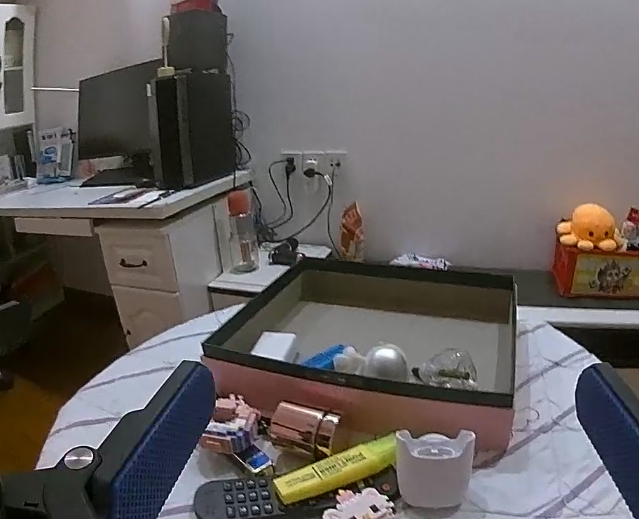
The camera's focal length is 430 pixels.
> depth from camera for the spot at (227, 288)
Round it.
53in
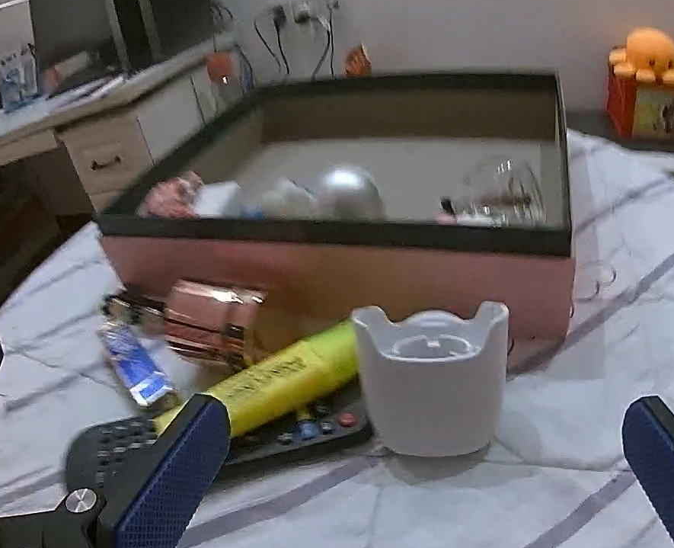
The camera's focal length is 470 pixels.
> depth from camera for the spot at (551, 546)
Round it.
5in
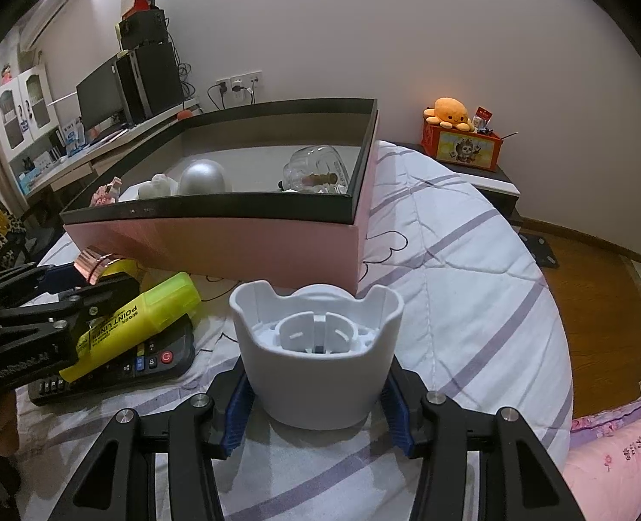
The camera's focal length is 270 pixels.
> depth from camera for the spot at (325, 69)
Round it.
38in
